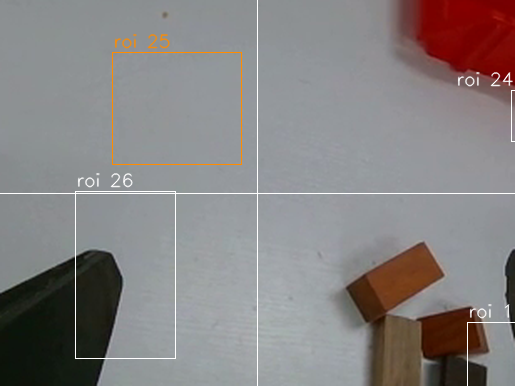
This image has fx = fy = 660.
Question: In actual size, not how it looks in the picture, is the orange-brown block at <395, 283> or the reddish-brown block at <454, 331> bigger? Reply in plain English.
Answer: The orange-brown block, by longest dimension.

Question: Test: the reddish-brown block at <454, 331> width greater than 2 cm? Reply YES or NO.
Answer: YES

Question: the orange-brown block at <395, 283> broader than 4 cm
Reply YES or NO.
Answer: NO

